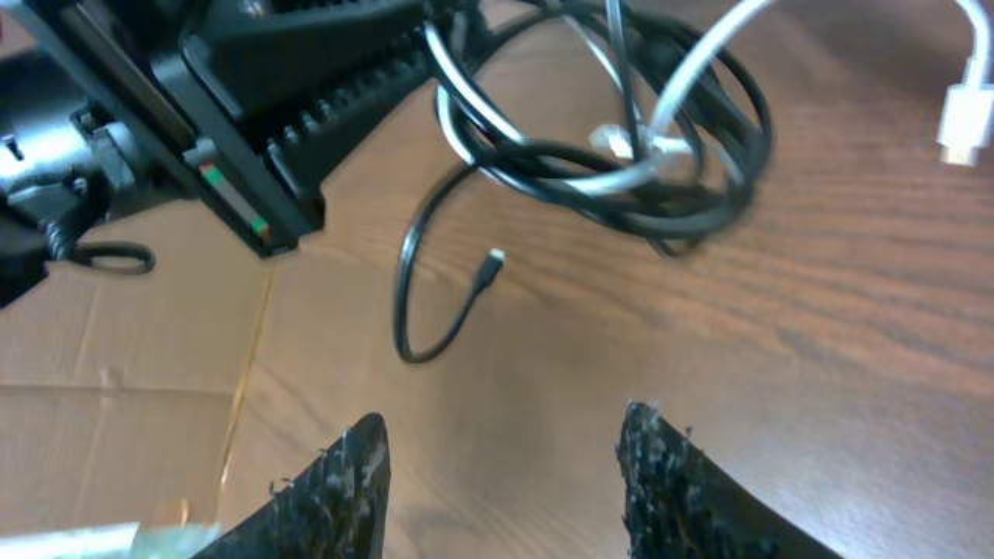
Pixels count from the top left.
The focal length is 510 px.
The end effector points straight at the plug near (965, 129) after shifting 20.6 cm right and 3.9 cm up.
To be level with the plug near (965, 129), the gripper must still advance 15.6 cm.
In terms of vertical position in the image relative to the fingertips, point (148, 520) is further down.
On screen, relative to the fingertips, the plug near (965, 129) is higher.
